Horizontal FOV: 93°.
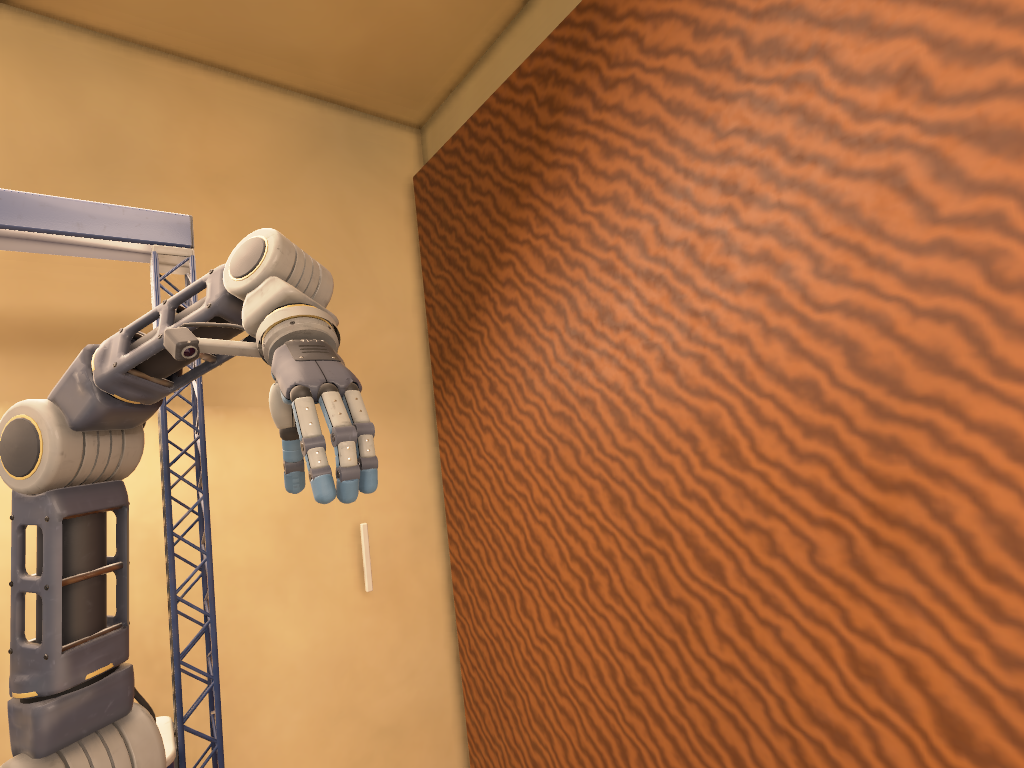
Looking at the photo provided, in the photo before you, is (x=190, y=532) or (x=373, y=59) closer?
(x=190, y=532)

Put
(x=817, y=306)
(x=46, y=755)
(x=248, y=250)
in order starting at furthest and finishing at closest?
(x=817, y=306) > (x=46, y=755) > (x=248, y=250)

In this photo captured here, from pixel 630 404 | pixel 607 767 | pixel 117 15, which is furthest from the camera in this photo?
pixel 117 15

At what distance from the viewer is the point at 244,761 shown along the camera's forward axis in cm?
125.1

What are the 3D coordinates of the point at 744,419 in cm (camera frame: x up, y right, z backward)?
(-5.9, 38.8, -81.7)

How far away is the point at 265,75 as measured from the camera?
4.810ft

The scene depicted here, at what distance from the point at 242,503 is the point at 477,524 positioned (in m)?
0.651

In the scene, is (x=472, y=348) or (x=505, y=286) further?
(x=472, y=348)

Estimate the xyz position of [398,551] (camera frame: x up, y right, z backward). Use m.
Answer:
(-0.534, -0.362, -1.562)

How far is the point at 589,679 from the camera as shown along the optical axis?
113.1cm

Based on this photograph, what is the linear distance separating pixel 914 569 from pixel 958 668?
0.394ft

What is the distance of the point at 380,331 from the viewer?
161.9cm

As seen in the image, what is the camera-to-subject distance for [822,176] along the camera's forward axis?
2.331 feet

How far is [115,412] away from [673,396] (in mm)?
827

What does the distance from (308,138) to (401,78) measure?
0.350 meters

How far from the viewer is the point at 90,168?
1.214 meters

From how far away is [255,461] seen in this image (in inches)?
53.19

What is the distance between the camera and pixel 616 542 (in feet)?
3.443

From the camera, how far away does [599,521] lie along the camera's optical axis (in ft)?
3.563

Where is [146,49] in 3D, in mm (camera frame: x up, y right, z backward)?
(900, -983, -1318)

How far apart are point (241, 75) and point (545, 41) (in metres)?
0.938

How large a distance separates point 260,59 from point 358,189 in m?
0.419

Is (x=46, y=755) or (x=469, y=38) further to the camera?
(x=469, y=38)
